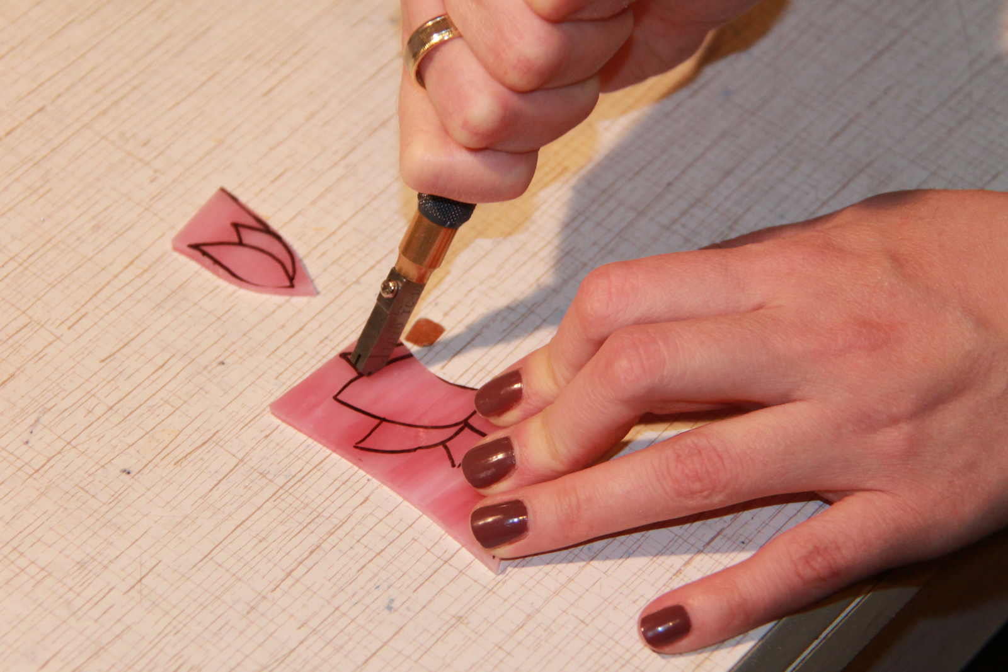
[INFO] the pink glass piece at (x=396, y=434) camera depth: 372 millimeters
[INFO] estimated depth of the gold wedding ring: 332 millimeters
